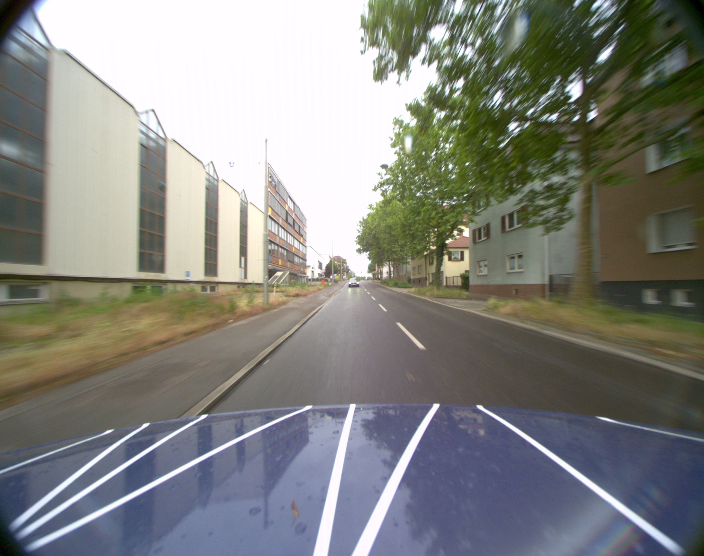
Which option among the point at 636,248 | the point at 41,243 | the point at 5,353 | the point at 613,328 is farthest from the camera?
the point at 636,248

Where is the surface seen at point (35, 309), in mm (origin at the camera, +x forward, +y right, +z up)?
(8968, -11526, -1043)

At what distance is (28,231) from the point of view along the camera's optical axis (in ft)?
29.0

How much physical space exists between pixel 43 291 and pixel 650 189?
2363 centimetres

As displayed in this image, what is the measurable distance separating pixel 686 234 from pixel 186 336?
16.7 m

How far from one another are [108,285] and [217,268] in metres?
9.29

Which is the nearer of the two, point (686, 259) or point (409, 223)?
point (686, 259)

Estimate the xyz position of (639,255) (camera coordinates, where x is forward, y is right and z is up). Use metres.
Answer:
(9.97, 11.55, 1.02)

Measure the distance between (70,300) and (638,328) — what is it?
1851 centimetres

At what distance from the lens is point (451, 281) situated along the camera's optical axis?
32.6 metres

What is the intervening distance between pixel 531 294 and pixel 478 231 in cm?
906

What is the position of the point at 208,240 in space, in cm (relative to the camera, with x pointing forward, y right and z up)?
(1973, -1155, 319)

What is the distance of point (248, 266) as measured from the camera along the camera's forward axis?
1056 inches

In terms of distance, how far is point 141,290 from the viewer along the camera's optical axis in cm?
1359

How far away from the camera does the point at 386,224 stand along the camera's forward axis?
103 ft

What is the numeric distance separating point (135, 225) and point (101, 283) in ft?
11.2

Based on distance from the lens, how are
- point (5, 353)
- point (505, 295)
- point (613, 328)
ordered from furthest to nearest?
point (505, 295)
point (5, 353)
point (613, 328)

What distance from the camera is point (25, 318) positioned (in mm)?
8221

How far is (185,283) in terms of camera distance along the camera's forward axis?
1699 centimetres

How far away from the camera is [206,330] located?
22.8 ft

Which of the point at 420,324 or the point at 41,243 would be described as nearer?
the point at 420,324

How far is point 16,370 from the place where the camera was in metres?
3.44

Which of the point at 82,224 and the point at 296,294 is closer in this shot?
the point at 82,224
